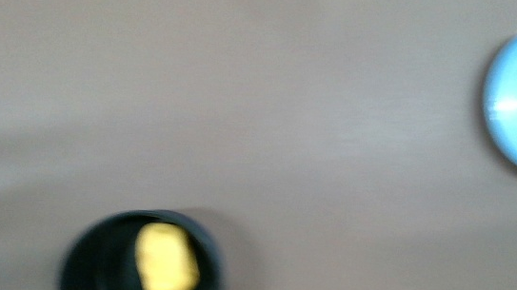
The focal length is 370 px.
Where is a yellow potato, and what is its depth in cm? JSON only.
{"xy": [166, 261], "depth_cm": 41.8}
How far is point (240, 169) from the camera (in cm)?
45.5
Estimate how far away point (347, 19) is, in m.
0.457
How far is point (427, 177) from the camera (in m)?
0.465
